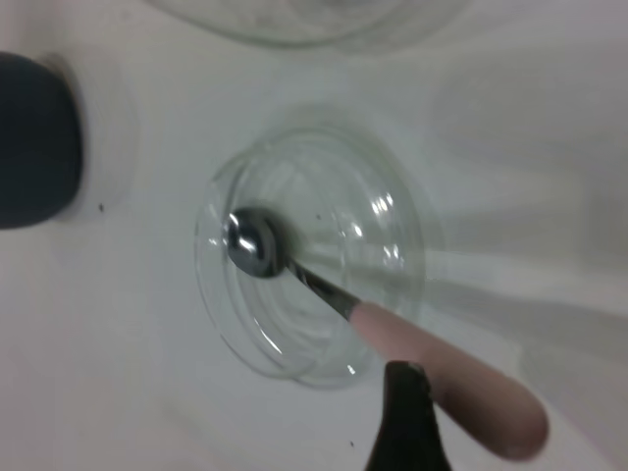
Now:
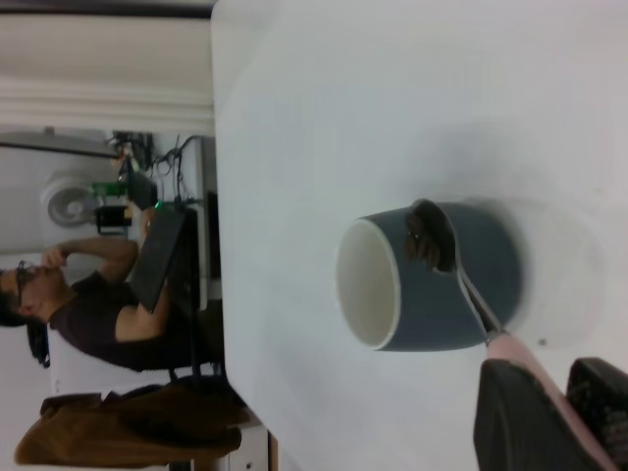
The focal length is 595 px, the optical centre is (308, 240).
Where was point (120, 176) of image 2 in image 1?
out of view
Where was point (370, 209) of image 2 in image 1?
out of view
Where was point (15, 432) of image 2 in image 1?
out of view
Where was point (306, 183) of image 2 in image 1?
out of view
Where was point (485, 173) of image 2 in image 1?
[49, 28]
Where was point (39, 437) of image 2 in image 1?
out of view
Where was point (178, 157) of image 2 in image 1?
out of view
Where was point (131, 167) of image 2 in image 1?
out of view
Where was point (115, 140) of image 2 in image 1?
out of view
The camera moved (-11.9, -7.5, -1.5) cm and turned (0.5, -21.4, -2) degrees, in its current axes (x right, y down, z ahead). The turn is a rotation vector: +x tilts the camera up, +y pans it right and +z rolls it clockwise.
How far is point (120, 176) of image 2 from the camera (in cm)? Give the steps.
Same point in image 1: out of view, so can't triangulate
Estimated depth ≈ 219.8 cm
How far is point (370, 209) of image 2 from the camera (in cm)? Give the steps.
Same point in image 1: out of view, so can't triangulate
Estimated depth ≈ 51.3 cm
